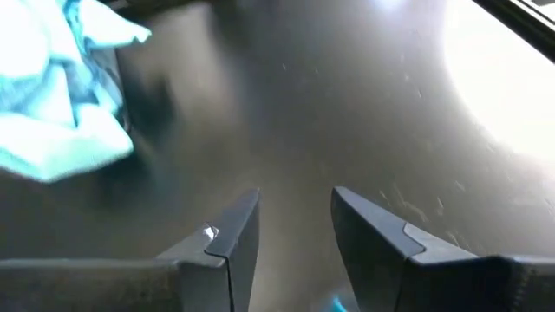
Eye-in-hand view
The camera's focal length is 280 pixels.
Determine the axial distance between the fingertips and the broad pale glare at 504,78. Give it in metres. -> 0.250m
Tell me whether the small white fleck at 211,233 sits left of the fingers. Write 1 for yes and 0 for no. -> 1
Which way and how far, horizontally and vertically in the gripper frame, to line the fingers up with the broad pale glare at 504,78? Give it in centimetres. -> right 26.2cm, then up 2.5cm
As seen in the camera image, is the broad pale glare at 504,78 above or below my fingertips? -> above
